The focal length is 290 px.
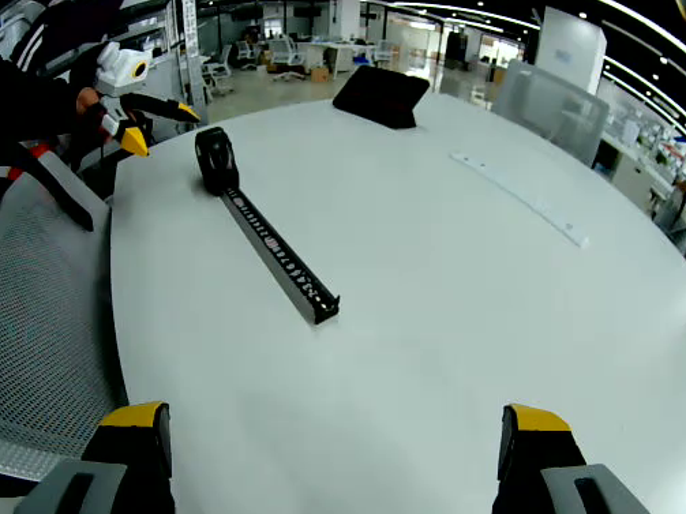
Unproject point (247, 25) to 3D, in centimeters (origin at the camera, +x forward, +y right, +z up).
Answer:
(411.7, -184.0, 460.6)

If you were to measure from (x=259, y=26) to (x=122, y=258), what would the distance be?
20.317ft

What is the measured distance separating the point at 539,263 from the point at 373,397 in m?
0.28

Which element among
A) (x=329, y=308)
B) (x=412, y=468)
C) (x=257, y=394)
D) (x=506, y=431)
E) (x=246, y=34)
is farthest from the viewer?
(x=246, y=34)

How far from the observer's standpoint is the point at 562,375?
8.17 inches

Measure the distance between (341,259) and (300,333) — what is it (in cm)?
9.5

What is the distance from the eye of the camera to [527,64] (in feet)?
2.65

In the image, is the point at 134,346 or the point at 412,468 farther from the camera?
the point at 134,346

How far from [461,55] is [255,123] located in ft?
19.91

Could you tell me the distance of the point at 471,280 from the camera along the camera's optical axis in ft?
0.95

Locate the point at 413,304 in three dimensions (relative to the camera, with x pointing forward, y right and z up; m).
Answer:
(0.265, 0.067, -0.045)

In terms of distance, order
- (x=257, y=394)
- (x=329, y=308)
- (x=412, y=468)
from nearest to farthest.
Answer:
(x=412, y=468), (x=257, y=394), (x=329, y=308)

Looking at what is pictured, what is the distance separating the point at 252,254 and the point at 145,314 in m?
0.13

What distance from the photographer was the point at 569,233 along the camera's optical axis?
1.205 ft

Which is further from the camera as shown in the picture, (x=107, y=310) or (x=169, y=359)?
(x=107, y=310)

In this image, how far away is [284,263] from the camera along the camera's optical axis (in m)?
0.28

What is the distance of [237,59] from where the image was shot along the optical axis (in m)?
4.23

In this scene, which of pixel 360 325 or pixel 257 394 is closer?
pixel 257 394

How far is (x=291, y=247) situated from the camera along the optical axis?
0.31 metres

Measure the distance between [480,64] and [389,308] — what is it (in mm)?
6301

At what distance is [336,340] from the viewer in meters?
0.23

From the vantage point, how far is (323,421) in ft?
0.61

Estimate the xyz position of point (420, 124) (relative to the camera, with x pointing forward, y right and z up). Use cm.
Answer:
(62.6, 18.7, 31.8)
